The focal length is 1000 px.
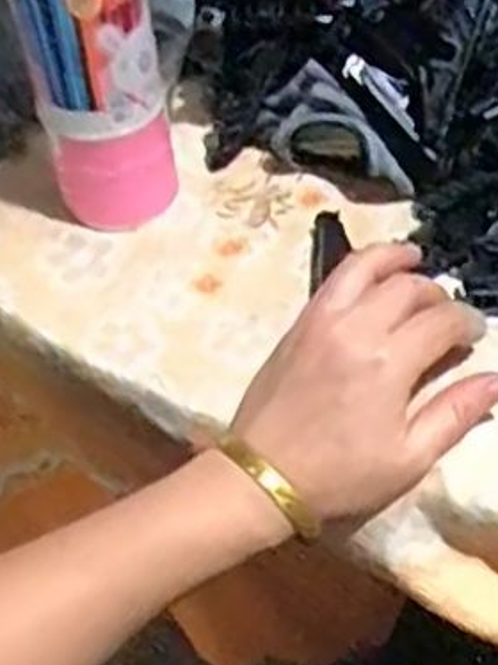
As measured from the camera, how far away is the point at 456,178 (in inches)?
19.58

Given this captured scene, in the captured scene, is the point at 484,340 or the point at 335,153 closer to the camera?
the point at 484,340

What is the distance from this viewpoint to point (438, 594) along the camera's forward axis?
41.4cm

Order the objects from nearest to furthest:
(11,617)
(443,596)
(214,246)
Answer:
(11,617), (443,596), (214,246)

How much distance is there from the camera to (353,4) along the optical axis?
52.7 centimetres

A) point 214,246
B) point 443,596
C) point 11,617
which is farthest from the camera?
point 214,246

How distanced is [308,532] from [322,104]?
237 millimetres

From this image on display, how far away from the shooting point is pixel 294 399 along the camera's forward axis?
392 mm

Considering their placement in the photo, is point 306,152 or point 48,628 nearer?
point 48,628

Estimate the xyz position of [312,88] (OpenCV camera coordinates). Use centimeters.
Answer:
(3.3, -12.5, 52.4)

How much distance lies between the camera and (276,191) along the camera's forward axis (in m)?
0.54

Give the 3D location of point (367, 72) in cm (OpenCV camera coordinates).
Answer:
(6.0, -13.1, 51.1)

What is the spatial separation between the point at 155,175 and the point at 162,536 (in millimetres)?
198

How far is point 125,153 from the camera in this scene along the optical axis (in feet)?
1.58

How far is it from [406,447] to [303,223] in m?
0.17

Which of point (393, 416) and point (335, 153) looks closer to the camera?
point (393, 416)

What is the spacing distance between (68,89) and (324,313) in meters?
0.17

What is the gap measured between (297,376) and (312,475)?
1.60 inches

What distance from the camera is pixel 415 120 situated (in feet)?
1.65

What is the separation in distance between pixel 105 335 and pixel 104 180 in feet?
0.24

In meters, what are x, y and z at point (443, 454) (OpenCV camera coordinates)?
(0.080, 0.050, 0.404)

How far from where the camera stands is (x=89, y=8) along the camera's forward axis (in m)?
0.44

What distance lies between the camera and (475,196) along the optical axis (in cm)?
49.8
